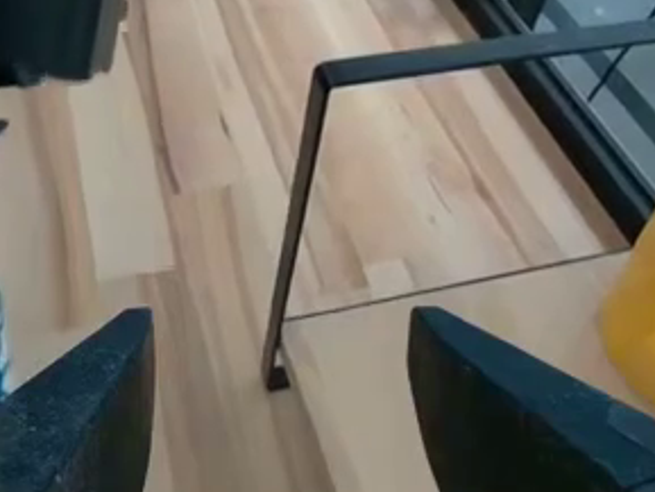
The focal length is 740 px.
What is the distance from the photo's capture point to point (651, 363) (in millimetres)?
264

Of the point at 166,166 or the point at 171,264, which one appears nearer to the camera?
the point at 171,264

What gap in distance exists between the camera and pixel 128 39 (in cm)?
48.8

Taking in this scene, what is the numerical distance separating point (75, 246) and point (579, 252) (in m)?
0.277

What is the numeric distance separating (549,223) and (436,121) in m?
0.097

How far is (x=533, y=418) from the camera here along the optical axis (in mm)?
76

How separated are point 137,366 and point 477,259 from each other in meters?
0.346

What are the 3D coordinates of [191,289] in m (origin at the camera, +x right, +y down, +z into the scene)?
(-0.071, 0.022, 0.373)

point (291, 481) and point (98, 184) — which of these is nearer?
point (291, 481)

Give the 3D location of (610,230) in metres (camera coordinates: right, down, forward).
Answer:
(0.159, -0.010, 0.444)

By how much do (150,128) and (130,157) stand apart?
1.09 inches

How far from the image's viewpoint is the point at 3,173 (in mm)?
398

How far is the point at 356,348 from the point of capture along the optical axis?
31.5 centimetres

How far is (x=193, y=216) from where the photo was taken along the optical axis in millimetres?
402

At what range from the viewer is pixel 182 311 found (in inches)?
14.30

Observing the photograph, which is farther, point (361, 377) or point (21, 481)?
point (361, 377)

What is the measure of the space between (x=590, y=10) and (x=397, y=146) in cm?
196.2

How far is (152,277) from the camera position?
1.222 feet

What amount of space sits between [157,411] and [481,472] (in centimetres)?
26.5

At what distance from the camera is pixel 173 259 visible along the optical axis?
15.03 inches

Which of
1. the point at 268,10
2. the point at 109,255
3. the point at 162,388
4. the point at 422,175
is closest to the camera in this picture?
the point at 162,388

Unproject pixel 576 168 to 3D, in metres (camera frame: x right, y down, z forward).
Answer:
(0.150, -0.048, 0.471)

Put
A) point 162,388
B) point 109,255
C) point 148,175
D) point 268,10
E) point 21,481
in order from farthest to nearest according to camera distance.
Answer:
point 268,10
point 148,175
point 109,255
point 162,388
point 21,481
